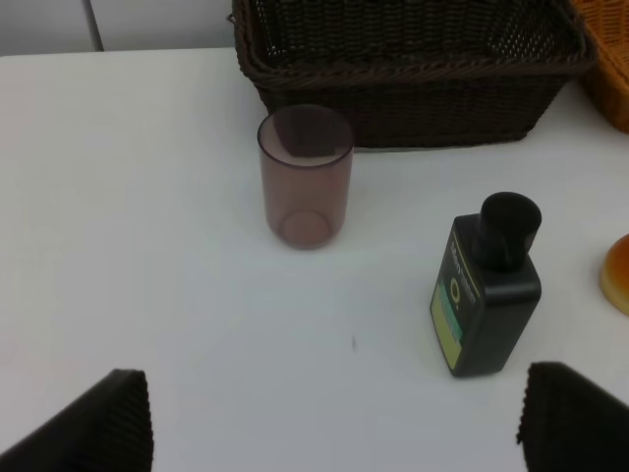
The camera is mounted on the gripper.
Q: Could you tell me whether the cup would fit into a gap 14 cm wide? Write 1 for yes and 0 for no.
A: 1
